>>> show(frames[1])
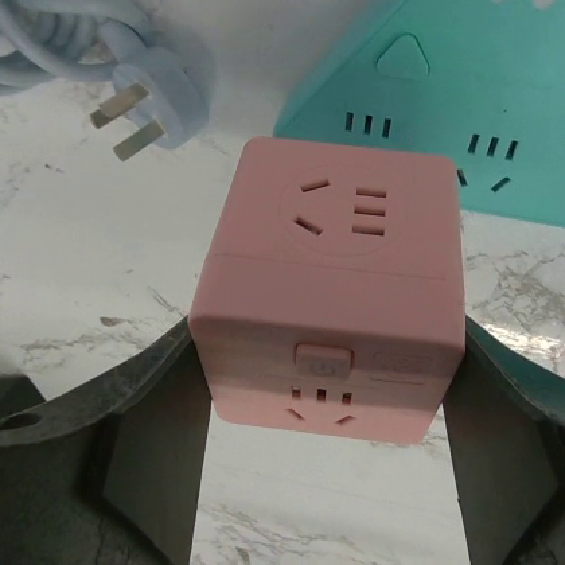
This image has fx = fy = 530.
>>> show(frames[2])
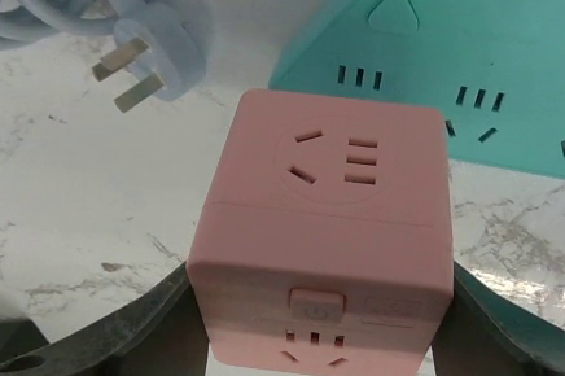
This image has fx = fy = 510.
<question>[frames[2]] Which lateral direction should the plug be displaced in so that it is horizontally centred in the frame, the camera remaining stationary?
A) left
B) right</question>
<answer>B) right</answer>
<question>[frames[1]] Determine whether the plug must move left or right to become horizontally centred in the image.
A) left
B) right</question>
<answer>B) right</answer>
